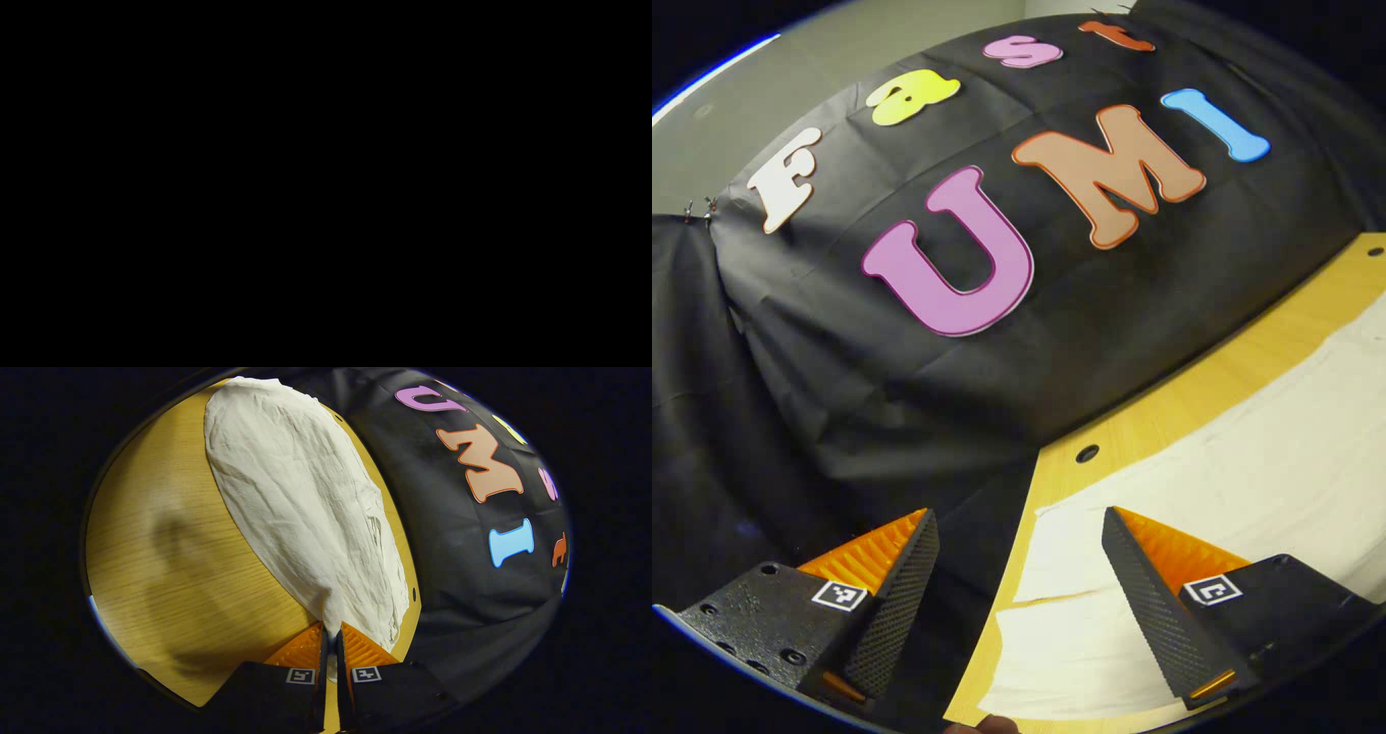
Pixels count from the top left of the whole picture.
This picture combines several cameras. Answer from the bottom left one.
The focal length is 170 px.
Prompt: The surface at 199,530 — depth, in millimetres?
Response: 77 mm

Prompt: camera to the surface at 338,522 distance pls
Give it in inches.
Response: 7.2 in

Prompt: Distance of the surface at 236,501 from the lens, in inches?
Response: 3.8 in

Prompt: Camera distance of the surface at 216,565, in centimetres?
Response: 8.4 cm

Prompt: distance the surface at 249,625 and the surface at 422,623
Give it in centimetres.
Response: 88.2 cm

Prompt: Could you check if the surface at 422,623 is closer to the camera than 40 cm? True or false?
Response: false

